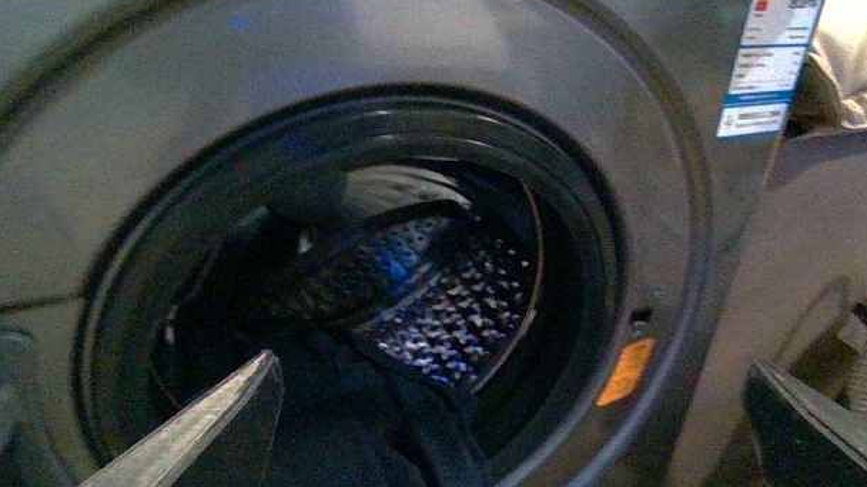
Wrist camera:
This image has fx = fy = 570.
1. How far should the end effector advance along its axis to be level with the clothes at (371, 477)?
0.217 meters
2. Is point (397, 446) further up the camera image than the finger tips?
no
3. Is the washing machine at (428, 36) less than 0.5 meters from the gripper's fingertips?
yes
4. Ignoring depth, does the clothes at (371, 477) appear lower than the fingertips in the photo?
yes
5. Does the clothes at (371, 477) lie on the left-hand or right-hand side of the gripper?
left
